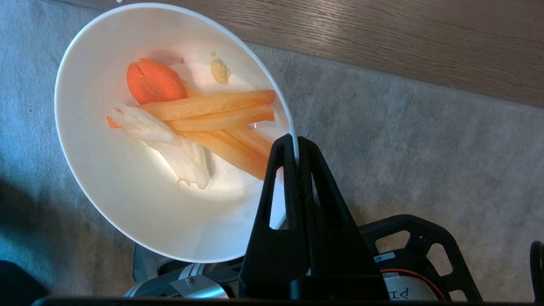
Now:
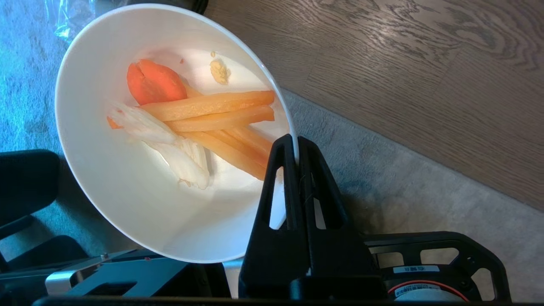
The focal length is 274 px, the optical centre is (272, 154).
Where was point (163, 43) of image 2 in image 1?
moved
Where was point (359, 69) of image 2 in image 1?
out of view
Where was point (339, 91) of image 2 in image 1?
[249, 18]
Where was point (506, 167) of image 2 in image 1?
[425, 55]
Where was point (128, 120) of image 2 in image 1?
moved
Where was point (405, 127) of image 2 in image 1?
[321, 39]
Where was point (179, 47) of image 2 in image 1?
moved
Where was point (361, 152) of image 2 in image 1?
[286, 77]
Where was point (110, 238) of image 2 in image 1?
[53, 249]
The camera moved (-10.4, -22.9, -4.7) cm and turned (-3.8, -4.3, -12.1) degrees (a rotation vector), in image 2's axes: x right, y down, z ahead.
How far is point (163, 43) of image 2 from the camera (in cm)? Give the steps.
Same point in image 1: it moved, so can't triangulate
Depth ≈ 13.2 cm
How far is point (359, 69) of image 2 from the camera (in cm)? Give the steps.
Same point in image 1: out of view, so can't triangulate
Depth ≈ 69.4 cm
